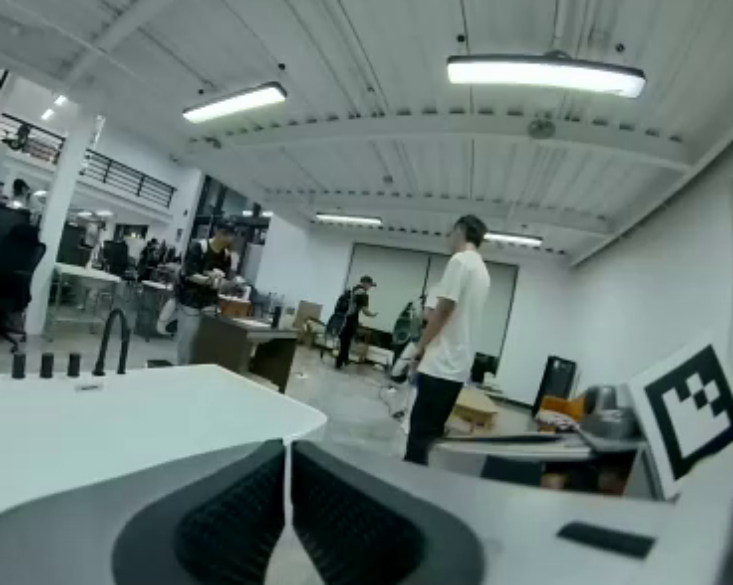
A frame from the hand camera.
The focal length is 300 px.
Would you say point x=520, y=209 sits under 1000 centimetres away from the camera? yep
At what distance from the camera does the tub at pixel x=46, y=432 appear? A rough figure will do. 56 centimetres
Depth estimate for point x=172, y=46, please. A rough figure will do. 179 centimetres
